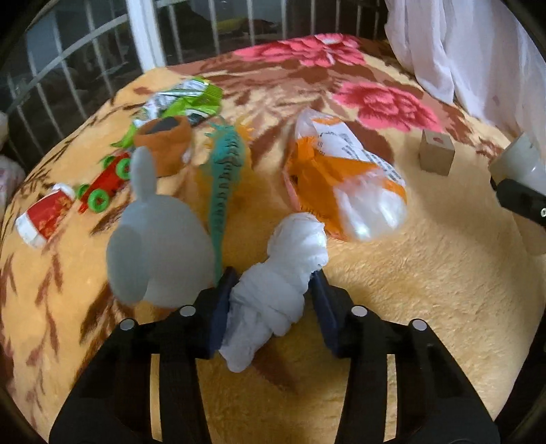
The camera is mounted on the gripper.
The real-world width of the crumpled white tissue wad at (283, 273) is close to 3.4 cm.
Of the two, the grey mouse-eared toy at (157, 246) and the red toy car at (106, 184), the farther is the red toy car.
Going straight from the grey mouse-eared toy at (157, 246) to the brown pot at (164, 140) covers 9.7 cm.
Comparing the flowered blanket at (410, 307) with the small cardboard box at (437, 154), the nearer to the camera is the flowered blanket.
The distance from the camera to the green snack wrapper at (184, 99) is 17.7 cm.
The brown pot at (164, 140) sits 13.2 cm from the camera.
